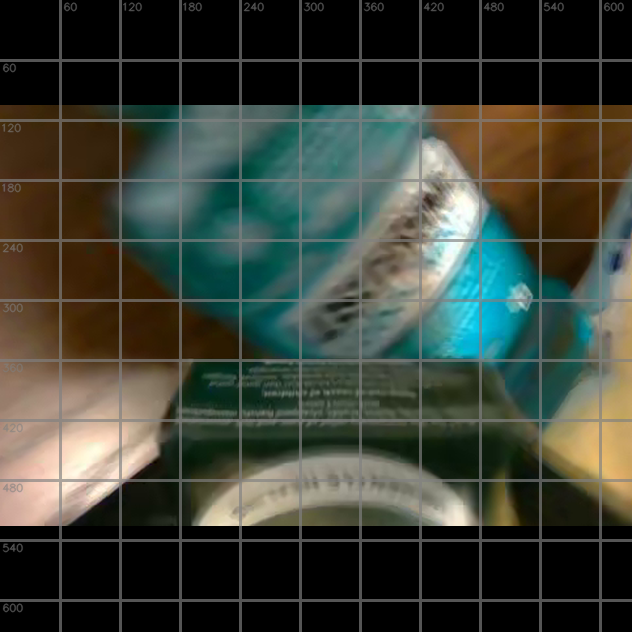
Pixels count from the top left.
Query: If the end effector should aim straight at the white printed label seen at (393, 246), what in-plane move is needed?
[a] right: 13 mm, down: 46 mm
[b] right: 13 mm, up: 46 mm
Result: [b]
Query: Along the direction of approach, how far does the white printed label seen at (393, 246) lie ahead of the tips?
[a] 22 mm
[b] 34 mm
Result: [a]
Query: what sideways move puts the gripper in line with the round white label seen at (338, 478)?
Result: right: 1 mm
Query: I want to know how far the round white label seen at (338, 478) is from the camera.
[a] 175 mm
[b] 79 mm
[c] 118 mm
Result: [b]
